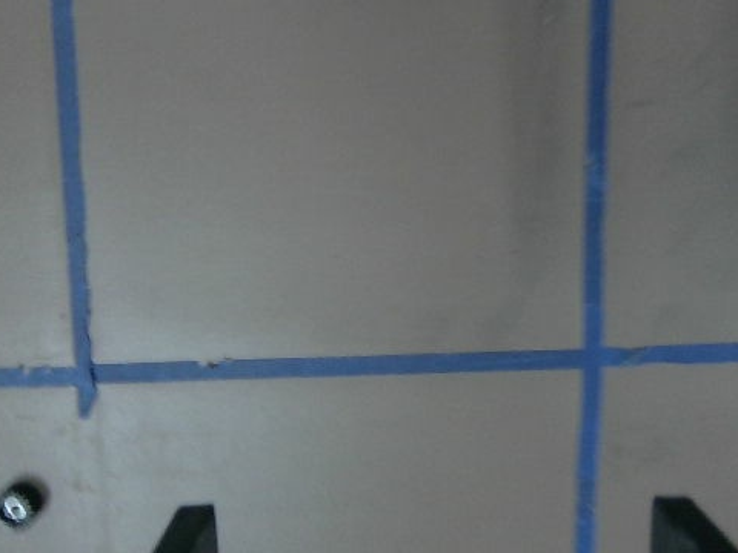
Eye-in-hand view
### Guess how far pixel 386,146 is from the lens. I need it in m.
roughly 0.331 meters

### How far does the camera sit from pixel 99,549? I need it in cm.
roughly 36.5 centimeters

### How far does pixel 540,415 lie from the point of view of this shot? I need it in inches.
roughly 13.9 inches

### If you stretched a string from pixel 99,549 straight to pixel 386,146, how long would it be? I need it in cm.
roughly 24.7 centimeters

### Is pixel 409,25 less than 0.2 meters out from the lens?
no

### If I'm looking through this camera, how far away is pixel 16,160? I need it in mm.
roughly 332 millimeters

